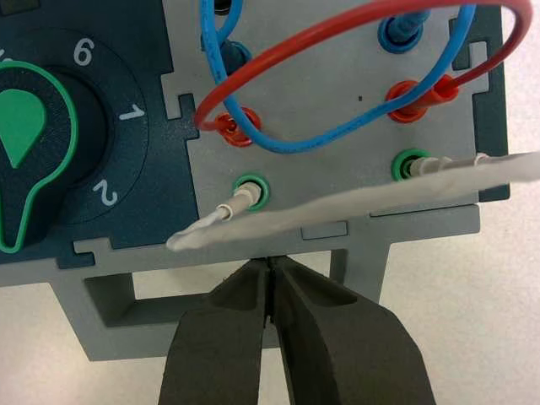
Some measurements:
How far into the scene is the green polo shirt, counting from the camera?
I can't tell, because I don't see any green polo shirt.

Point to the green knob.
(x=18, y=161)

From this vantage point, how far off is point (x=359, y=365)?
About 0.071 metres.

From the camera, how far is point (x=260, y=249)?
About 0.134 metres.

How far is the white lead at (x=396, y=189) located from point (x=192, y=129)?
About 0.075 metres.

